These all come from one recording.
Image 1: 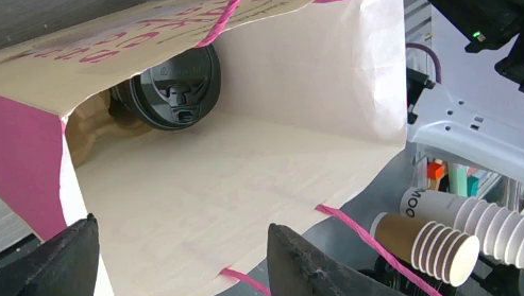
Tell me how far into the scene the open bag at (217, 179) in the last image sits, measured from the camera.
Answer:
0.322 m.
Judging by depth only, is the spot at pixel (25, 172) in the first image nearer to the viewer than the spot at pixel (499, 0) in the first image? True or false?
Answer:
True.
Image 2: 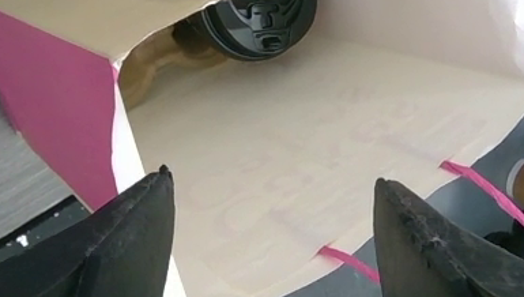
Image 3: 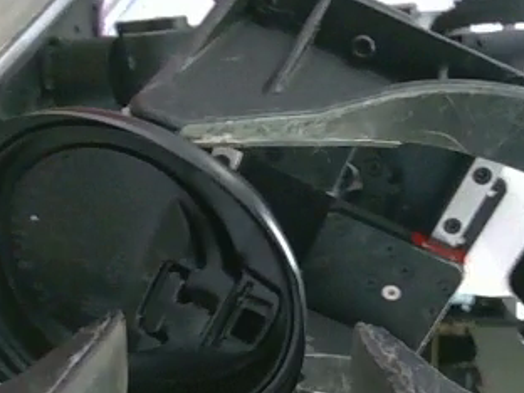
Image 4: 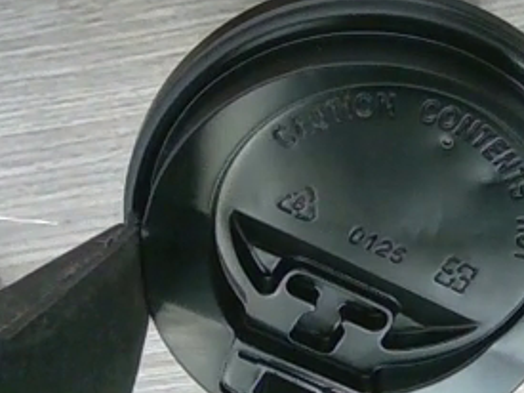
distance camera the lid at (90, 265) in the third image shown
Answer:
0.178 m.
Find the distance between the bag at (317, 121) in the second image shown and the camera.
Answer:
0.324 m.
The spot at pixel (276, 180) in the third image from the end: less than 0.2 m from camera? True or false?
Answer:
False.
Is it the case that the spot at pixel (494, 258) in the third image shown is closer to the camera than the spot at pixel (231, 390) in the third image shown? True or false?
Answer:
False.
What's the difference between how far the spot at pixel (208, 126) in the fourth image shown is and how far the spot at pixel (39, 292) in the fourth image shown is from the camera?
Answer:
0.021 m.
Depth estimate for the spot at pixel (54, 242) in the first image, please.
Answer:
0.110 m.
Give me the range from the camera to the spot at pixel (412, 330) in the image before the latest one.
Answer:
0.252 m.
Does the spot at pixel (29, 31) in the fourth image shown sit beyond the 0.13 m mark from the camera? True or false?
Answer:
True.
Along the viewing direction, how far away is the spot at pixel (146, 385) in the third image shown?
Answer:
0.182 m.
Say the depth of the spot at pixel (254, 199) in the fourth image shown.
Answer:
0.138 m.
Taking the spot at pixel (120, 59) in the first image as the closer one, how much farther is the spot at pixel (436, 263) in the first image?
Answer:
0.596 m.
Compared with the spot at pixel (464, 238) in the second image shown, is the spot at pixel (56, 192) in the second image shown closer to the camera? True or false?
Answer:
False.
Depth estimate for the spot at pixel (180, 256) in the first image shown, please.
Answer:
0.250 m.
